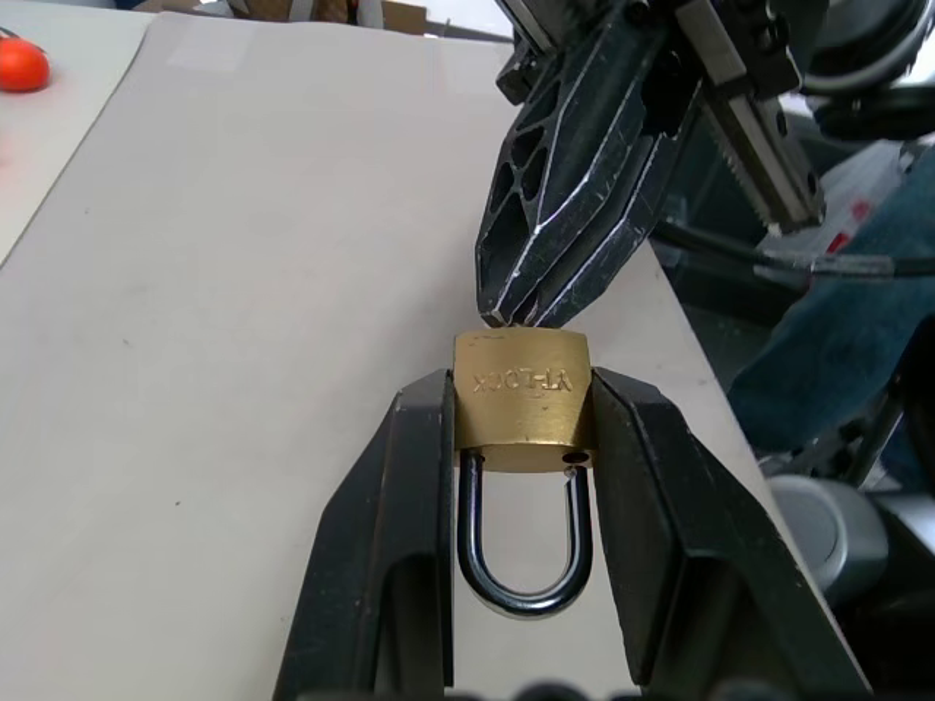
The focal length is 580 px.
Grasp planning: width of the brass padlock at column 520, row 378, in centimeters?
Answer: 2.1 centimeters.
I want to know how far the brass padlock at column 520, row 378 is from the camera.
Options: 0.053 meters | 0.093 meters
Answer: 0.093 meters
